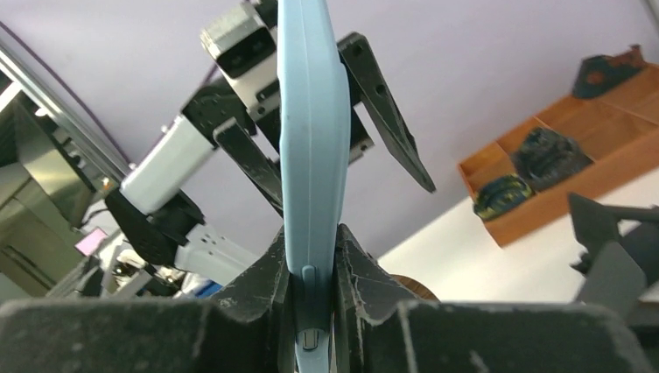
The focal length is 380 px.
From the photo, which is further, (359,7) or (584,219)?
(359,7)

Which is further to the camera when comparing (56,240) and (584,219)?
(56,240)

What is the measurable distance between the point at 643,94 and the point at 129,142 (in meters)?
0.96

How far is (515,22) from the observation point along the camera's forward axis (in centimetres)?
71.7

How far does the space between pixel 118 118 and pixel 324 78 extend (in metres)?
0.85

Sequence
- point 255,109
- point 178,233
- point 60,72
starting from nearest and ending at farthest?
point 255,109 → point 178,233 → point 60,72

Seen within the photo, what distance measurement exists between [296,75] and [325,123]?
0.01m

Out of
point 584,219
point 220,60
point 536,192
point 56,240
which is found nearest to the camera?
point 220,60

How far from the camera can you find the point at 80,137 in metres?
0.77

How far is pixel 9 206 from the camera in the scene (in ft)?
14.75

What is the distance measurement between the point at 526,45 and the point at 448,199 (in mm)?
338

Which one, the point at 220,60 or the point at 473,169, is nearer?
the point at 220,60

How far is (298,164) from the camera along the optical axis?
0.08 meters

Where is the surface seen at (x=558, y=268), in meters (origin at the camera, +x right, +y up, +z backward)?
(0.296, -0.106, -0.492)

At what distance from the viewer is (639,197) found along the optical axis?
1.625 ft

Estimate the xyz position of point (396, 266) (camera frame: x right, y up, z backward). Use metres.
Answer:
(0.133, -0.158, -0.750)

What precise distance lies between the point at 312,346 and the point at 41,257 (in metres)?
5.96

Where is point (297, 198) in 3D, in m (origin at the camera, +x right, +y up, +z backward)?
(-0.007, -0.003, -0.083)

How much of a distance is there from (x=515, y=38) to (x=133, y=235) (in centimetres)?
74.8

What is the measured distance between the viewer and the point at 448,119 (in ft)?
2.56

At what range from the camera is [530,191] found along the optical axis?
22.30 inches

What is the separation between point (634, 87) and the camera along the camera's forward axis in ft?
2.05

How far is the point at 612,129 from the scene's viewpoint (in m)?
0.58
